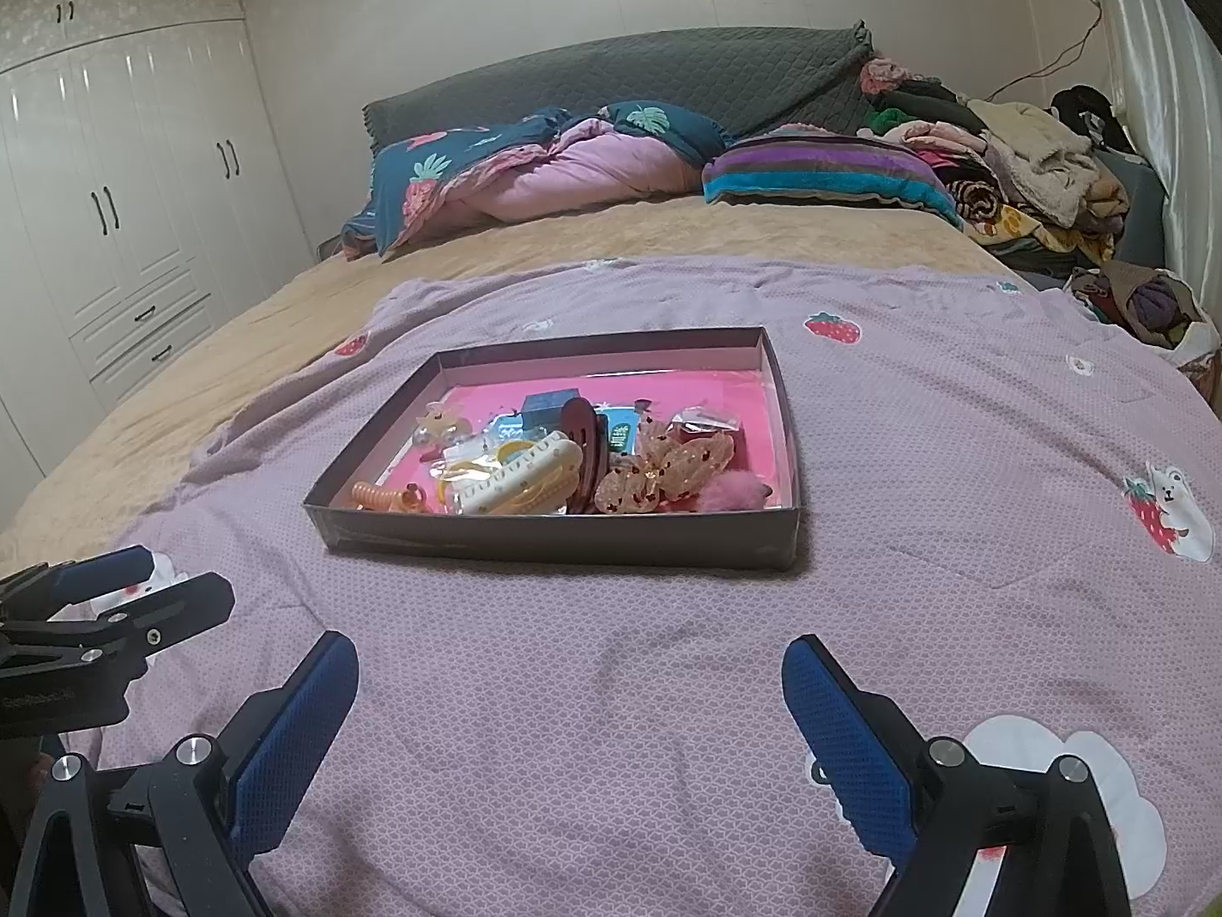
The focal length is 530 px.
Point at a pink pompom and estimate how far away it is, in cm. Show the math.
Pixel: (728, 489)
Endpoints: (700, 491), (771, 491)
Apparent size = 771 − 700 = 71 px
Physical size ≈ 3.8 cm
Distance from the camera = focal length × physical size ÷ apparent size = 530 × 3.8 ÷ 71 = 28.4 cm
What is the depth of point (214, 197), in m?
1.853
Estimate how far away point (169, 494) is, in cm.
45.9
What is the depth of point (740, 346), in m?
0.412
